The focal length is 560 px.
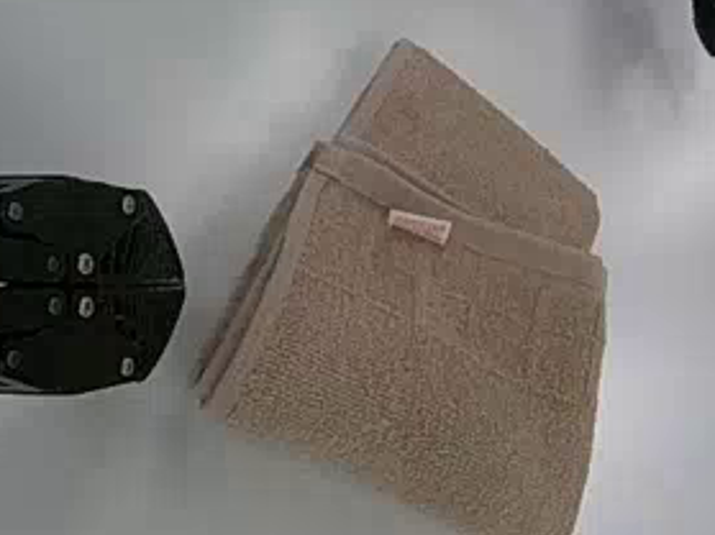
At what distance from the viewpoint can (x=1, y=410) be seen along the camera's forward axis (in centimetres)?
20.5

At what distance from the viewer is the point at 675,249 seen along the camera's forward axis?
45.7 centimetres

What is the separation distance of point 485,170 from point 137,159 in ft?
0.624

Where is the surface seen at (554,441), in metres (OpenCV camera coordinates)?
(0.094, 0.083, 0.261)

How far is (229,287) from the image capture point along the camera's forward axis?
0.261 metres

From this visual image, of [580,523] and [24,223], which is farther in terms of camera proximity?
[580,523]

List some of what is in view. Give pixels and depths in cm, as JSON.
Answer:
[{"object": "towel", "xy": [421, 349], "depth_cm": 25.1}]

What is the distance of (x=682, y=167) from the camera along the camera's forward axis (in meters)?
0.503

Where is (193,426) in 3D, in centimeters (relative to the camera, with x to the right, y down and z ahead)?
(-7.0, 6.8, 23.6)

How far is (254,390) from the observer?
0.707 feet

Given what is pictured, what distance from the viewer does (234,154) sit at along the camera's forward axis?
0.938ft

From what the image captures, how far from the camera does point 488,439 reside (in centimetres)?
24.9

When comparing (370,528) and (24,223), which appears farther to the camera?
(370,528)

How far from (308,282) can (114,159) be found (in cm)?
10.7

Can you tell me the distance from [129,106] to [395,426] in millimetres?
194

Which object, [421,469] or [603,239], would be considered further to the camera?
[603,239]

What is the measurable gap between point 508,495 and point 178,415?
5.85 inches

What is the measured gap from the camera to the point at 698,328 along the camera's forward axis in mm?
436
